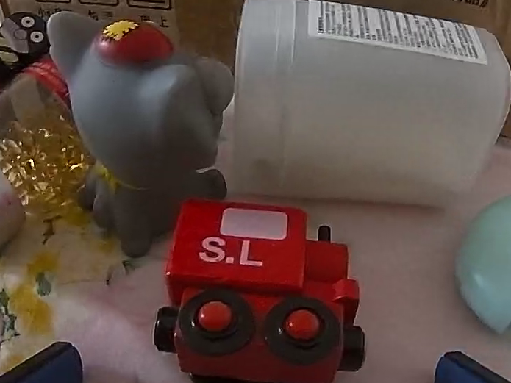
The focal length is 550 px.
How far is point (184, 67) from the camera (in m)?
0.131
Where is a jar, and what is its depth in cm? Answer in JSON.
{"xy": [19, 158], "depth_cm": 15.9}
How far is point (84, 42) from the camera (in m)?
0.138
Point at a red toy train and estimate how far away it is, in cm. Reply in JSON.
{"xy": [264, 301], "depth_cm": 13.7}
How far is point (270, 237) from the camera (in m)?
0.148
